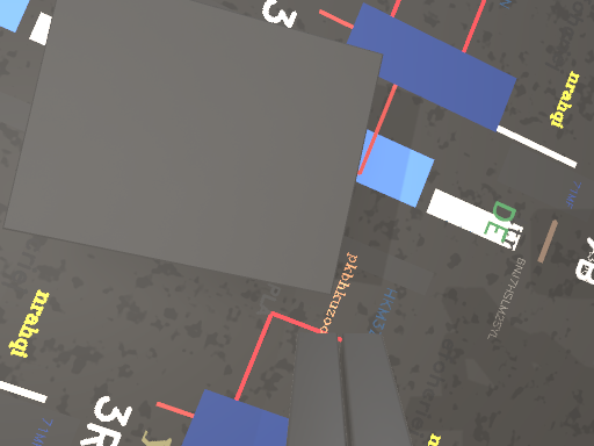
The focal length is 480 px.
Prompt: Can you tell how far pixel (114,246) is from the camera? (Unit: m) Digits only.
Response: 0.208

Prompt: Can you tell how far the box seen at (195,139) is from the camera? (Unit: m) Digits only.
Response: 0.213

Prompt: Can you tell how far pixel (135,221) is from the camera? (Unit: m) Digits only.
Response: 0.210

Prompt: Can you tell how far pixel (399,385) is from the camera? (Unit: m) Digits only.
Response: 0.326

